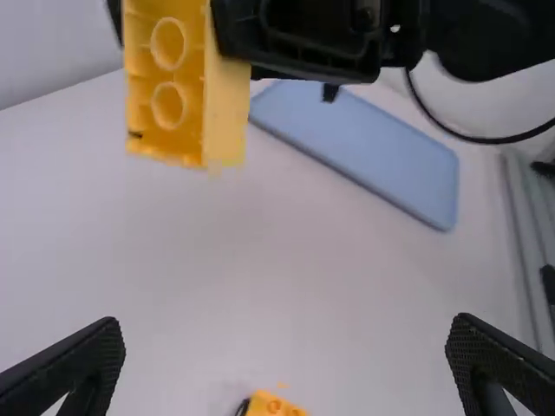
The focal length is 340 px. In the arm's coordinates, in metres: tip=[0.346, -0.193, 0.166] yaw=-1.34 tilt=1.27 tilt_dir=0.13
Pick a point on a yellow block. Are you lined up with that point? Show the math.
Yellow block: at (169, 86)
Going straight down, the gripper lands: below the picture
Error right in the picture ≈ -0.045 m
Error up in the picture ≈ 0.044 m
Picture right, in the arm's axes = (cos(yaw), sin(yaw)) = (cos(-1.34), sin(-1.34)) = (0.229, -0.973)
Picture up, in the arm's axes = (-sin(yaw), cos(yaw)) = (0.973, 0.229)
Move = error right × picture right + error up × picture up = -0.045 × (0.229, -0.973) + 0.044 × (0.973, 0.229) = (0.033, 0.054) m
Target = tip + move = (0.346, -0.193) + (0.033, 0.054) = (0.379, -0.139) m
Length of the move = √(0.033² + 0.054²) = 0.063 m
Lined up (within 0.02 m)? 0.063 ≥ 0.02, so no
